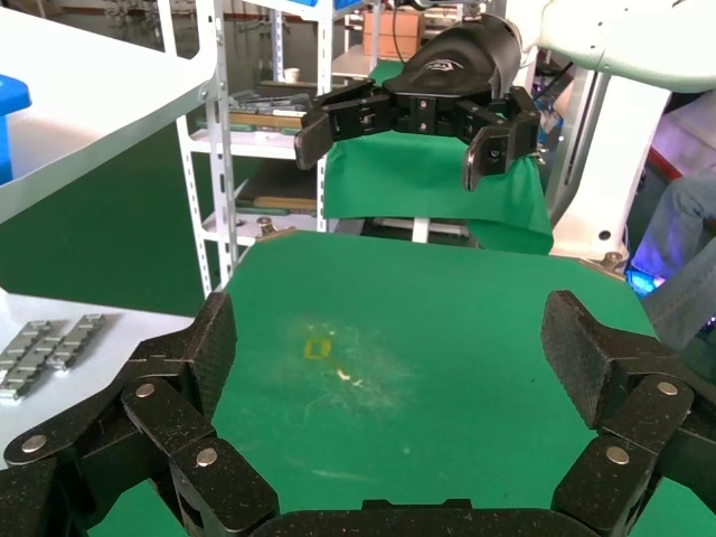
[request] In this picture, how far from the camera is pixel column 581, row 209?
[reply] 186.6 centimetres
[request] Find the distance between pixel column 374, row 204 and the camera.
[reply] 144.5 centimetres
[request] How far is pixel column 294, row 184 from me, looking through this camera?
[reply] 202.4 centimetres
[request] Distance of pixel column 374, row 204 relative to pixel column 416, row 307?
[reply] 82.2 centimetres
[request] Is pixel column 416, row 307 nearer than 30 centimetres to the camera or not? Answer yes or no.
[reply] no
[request] What depth does the camera see pixel column 300, row 316 at?
[reply] 63.0 centimetres
[request] Answer this for the image: pixel column 74, row 109 closer to the camera than pixel column 142, row 414? Answer yes or no.
[reply] no
